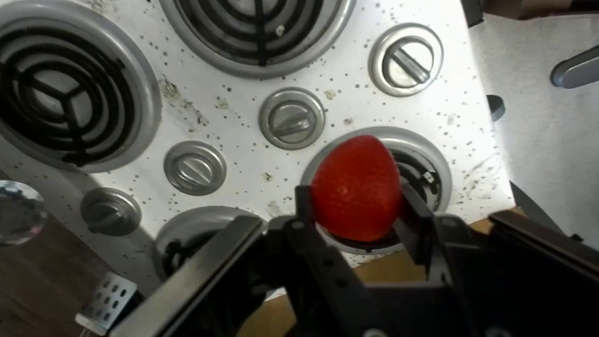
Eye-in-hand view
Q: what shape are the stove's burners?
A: they're round, with coils that spiral inward.
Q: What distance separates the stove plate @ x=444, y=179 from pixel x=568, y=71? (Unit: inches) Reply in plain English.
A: Somewhere around 34.7 in.
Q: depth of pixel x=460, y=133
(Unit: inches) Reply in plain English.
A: Somewhere near 11.3 in.
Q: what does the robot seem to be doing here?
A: moving a red object over a stove
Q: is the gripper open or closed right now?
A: closed around a red object
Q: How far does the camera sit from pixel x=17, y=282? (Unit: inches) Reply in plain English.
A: I'd estimate 12.7 in.
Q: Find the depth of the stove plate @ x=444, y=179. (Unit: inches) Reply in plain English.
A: It's about 11.4 in away.
